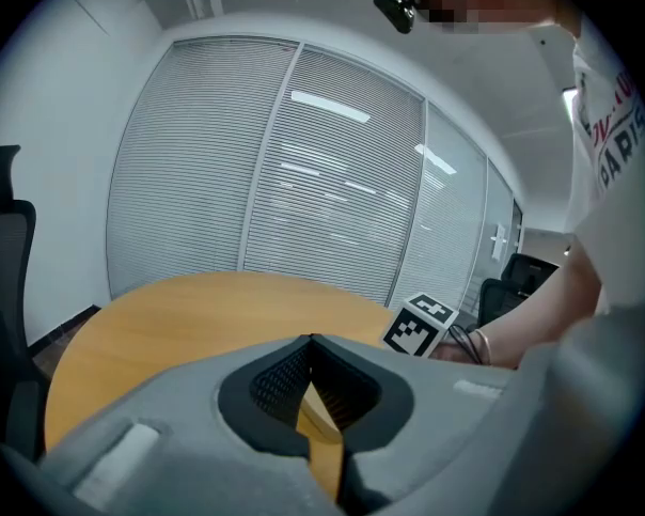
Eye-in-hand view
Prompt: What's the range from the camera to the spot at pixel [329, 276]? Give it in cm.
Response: It's about 104.6cm away.

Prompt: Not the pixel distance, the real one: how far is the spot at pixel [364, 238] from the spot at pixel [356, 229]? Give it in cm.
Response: Roughly 9.1cm.

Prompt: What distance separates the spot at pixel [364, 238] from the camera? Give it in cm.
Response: Maybe 105.0cm.

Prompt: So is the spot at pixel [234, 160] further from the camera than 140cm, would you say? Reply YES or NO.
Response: NO.

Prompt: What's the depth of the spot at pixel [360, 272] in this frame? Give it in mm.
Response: That's 1099mm.

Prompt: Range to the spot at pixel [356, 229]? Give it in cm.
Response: 102.1cm.

